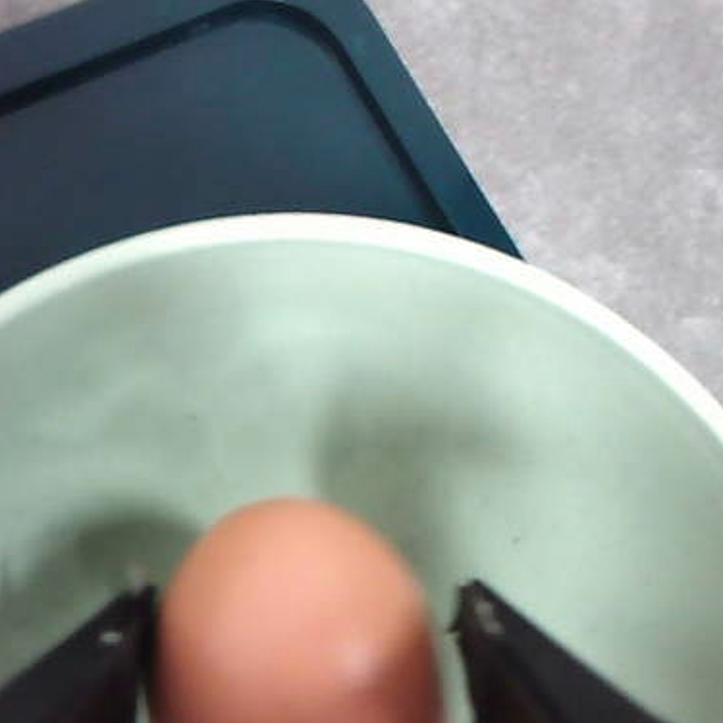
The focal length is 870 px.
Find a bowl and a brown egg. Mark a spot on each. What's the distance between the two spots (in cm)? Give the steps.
Bowl: pixel (401, 373), depth ≈ 13.1 cm
Brown egg: pixel (295, 679), depth ≈ 10.1 cm
Difference across the image ≈ 3.9 cm
Depth difference = 13.1 - 10.1 = 3.0 cm
Straight-line distance = sqrt(difference across the image^2 + depth difference^2) = sqrt(3.9^2 + 3.0^2) = 4.9 cm
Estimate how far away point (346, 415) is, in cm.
14.1
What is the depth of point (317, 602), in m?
0.106
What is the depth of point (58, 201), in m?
0.167
